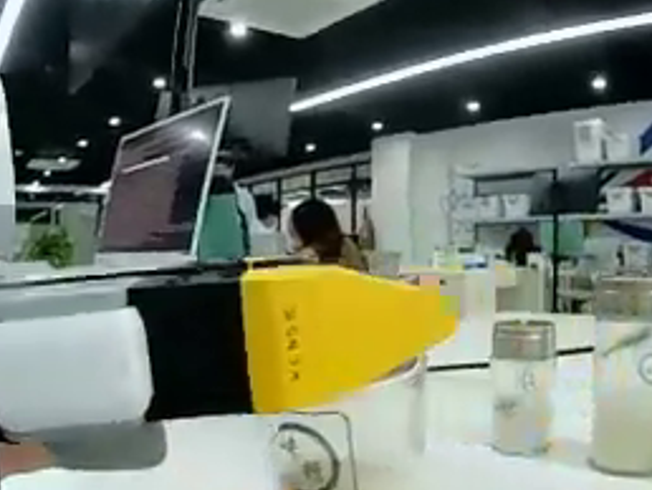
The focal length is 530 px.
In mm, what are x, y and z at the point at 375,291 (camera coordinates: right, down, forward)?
(10, 9, 108)

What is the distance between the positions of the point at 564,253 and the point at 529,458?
3632 millimetres

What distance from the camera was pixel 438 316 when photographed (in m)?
0.114

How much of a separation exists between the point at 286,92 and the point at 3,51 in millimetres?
3187

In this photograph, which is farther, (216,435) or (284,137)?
(284,137)

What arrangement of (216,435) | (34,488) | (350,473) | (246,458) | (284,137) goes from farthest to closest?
(284,137) > (216,435) > (246,458) > (34,488) > (350,473)

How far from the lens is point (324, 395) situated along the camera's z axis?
0.335 ft

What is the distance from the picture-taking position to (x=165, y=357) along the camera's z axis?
0.314ft

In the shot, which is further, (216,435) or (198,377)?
(216,435)

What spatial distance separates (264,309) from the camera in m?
0.098

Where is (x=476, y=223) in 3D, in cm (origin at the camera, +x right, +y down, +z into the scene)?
(166.4, -24.8, 577.6)

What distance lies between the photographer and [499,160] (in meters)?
5.673

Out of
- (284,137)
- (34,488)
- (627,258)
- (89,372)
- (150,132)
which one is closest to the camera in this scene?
(89,372)

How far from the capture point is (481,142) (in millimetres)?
5786

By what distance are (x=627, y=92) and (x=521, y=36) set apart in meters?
1.865

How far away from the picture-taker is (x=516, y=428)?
1.063 ft

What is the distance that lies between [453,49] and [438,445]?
4.805m

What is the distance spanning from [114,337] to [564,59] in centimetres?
546.8

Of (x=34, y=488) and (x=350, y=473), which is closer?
(x=350, y=473)

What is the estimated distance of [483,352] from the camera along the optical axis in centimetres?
70.8

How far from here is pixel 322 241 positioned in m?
2.067

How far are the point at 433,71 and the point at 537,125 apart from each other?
4.314ft

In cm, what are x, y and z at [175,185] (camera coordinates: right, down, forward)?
(-22.5, -8.8, 76.9)
